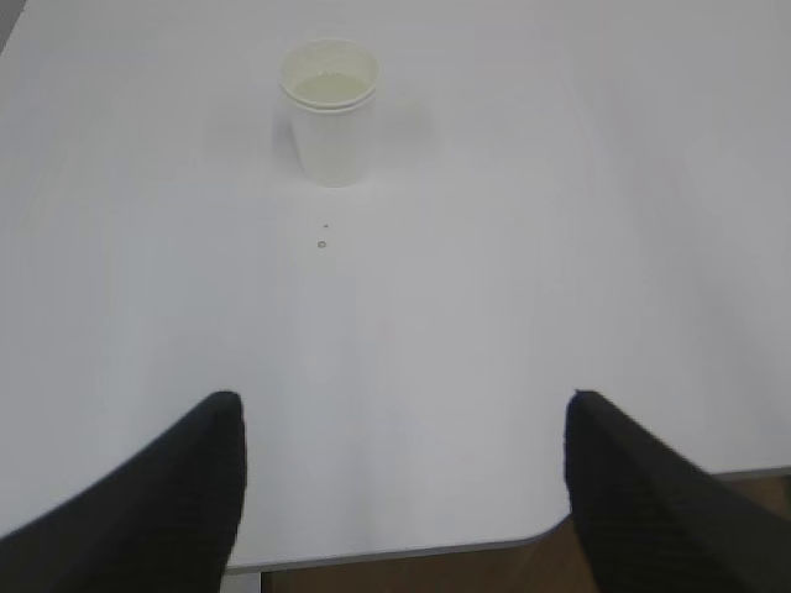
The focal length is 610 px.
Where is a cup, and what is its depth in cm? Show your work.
Location: (328, 74)
Endpoints: (318, 182), (332, 39)
Span in pixels = √((332 - 318)² + (182 - 39)²) = 144 px
Real span ≈ 10.5 cm
Depth = focal length · real span / span in pixels = 610 · 10.5 / 144 = 44.5 cm
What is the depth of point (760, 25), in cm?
61.9
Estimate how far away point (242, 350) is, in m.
0.392
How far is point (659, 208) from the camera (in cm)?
47.2
